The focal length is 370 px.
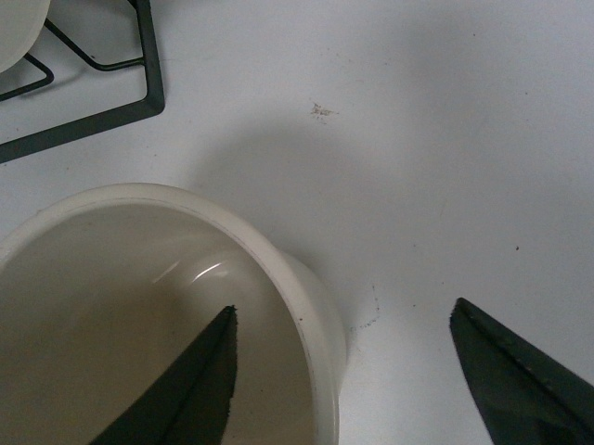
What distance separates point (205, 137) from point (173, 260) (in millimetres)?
64

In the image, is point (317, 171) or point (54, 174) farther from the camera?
point (54, 174)

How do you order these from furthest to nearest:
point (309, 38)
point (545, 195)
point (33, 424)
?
point (309, 38) > point (545, 195) > point (33, 424)

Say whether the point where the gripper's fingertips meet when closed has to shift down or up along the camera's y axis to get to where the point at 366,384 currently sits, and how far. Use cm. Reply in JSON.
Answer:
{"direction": "down", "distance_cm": 4.1}

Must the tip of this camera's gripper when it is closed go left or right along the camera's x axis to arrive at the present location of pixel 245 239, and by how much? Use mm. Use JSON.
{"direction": "left", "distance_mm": 19}

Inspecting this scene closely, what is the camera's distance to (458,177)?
157 millimetres

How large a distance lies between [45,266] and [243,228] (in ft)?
0.20

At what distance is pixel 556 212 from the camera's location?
0.484 feet

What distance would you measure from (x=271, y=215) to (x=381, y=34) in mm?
102

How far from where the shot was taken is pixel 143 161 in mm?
187

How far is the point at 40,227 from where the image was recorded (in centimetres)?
8.9

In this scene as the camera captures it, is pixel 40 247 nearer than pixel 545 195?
Yes

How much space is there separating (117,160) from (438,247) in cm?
16.2

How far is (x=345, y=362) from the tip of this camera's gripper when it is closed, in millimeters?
63

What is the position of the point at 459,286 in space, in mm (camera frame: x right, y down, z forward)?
(66, 24, 149)

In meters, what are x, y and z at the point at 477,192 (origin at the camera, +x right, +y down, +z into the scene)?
(0.076, -0.015, 0.155)

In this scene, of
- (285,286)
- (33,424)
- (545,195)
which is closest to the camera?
(285,286)

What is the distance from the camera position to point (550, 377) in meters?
0.07

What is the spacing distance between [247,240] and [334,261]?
0.09 metres

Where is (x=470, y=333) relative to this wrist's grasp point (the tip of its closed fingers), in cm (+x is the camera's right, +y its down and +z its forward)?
(3.4, 0.3, -1.2)

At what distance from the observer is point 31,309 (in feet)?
0.34

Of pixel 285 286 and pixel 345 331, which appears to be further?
pixel 345 331

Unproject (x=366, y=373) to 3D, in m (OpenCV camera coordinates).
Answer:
(0.028, 0.060, 0.150)

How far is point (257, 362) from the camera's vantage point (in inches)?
6.17

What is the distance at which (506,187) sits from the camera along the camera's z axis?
0.501ft

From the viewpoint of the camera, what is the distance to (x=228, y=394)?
91mm

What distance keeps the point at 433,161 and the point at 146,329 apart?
143 millimetres
